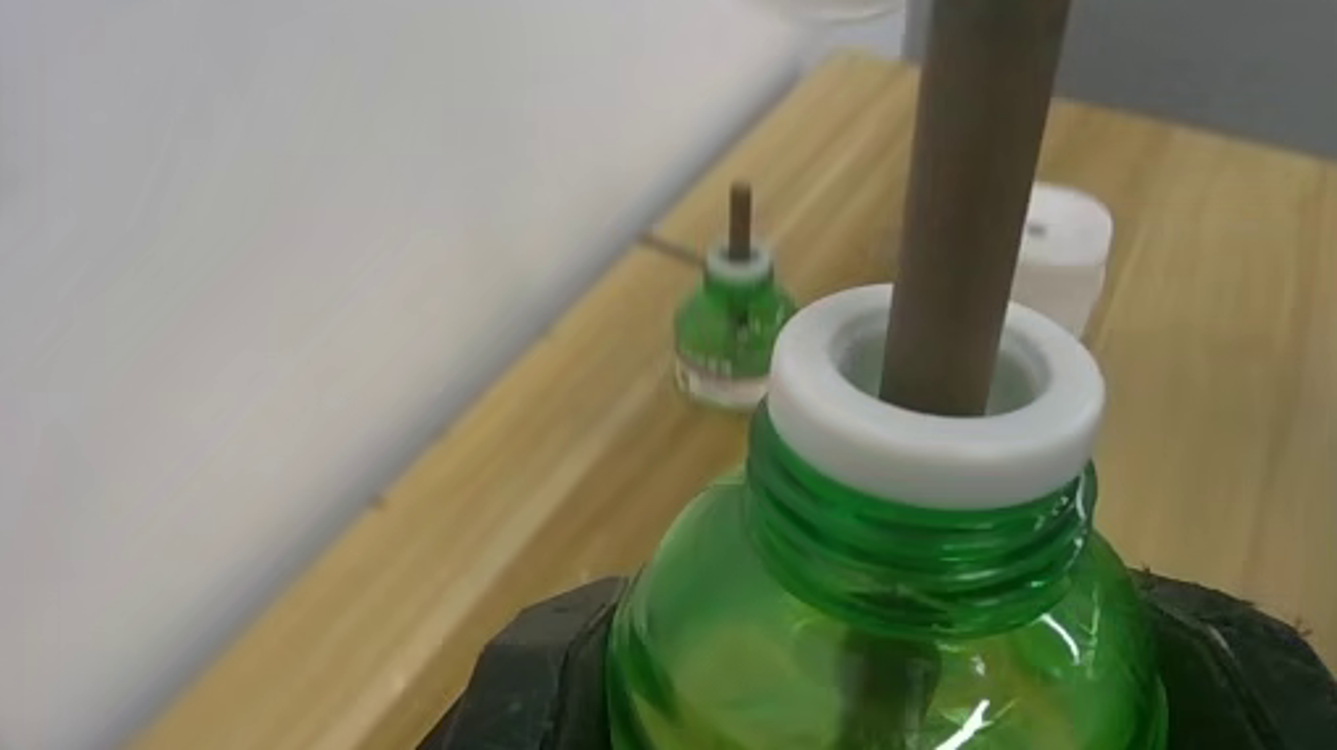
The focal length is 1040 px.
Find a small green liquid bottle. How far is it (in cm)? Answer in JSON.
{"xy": [888, 701], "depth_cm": 6.9}
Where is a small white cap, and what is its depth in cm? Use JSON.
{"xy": [1017, 453], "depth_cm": 6.3}
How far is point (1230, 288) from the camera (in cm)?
42.6
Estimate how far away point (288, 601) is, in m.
0.303
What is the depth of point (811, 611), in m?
0.070
